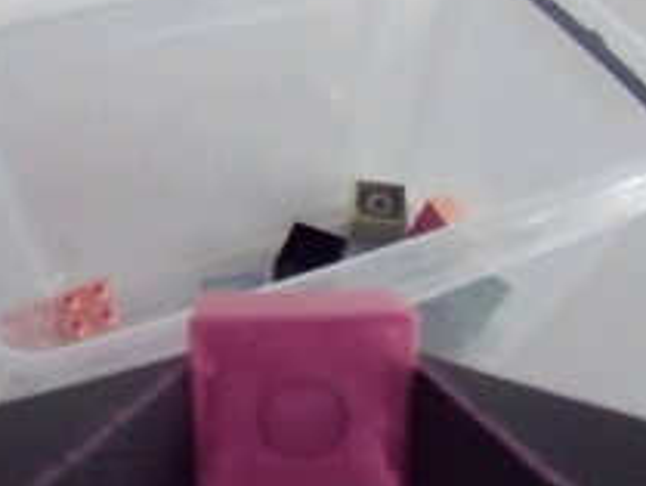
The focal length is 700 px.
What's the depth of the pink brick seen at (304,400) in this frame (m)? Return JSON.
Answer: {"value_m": 0.098}
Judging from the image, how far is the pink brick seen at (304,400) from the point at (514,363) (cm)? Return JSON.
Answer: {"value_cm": 30.3}
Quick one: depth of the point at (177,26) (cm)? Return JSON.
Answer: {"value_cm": 29.8}
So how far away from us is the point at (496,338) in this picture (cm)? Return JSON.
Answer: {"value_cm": 36.8}
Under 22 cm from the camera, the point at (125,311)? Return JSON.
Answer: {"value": false}
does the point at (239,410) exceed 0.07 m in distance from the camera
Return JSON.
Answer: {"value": true}
